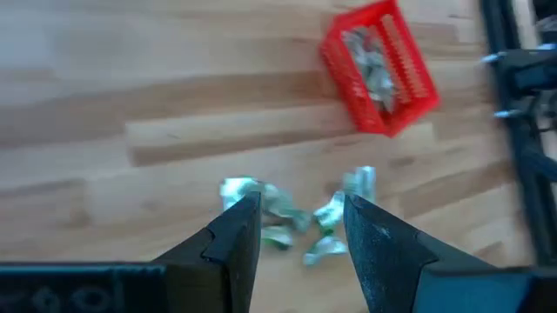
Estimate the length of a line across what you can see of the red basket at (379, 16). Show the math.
Real size ≈ 11.7 cm
Edges: (339, 88), (418, 50)
Size in the image = √((418 − 339)² + (88 − 50)²) = 88 px
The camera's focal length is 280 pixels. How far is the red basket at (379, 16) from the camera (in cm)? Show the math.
Distance from the camera = focal length × real size ÷ size in the image = 280 × 11.7 ÷ 88 = 37.2 cm
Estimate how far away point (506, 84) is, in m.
0.515
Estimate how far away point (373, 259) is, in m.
0.083
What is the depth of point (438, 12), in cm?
48.1
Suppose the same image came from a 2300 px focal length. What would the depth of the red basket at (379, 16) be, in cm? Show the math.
Distance from the camera = focal length × real size ÷ size in the image = 2300 × 11.7 ÷ 88 = 305.8 cm
